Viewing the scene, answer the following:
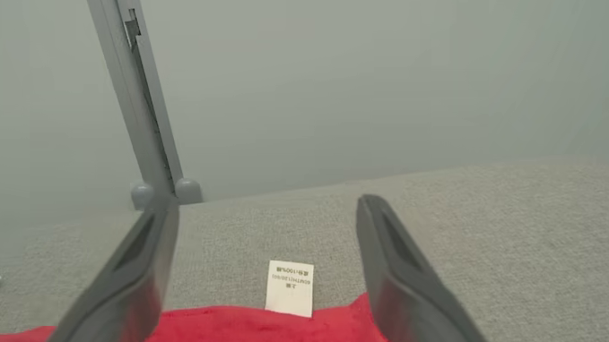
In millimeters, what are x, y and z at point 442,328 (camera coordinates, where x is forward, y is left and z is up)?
(71, -21, -25)

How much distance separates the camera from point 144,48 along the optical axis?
0.588 metres

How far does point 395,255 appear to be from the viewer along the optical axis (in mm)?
86

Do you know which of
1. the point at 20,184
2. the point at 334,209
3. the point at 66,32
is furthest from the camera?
the point at 20,184

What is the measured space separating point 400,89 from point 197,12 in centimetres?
30.0

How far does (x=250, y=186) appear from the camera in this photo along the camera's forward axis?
69.4 centimetres

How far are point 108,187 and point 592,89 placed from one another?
0.733 m

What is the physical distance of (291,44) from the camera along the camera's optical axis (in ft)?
1.981

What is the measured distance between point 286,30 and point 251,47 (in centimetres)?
5.2

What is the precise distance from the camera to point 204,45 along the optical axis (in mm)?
594

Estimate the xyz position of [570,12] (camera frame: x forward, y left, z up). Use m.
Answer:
(0.618, -0.353, 0.211)

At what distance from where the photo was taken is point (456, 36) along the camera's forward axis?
62.0 cm

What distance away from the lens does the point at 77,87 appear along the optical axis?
59.8 cm

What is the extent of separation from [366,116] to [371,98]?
2.9cm

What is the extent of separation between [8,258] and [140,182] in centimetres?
36.5

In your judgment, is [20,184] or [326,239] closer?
[326,239]

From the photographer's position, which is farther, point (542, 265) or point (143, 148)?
point (143, 148)

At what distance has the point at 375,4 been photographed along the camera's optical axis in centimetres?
59.2

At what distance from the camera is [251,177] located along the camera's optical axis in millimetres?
689

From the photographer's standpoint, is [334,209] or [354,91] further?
[354,91]

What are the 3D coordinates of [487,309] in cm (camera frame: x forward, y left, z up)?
(23.8, -9.3, -7.1)

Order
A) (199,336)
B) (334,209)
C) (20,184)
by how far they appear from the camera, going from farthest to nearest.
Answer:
(20,184) → (334,209) → (199,336)

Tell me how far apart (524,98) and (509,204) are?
1.311 ft
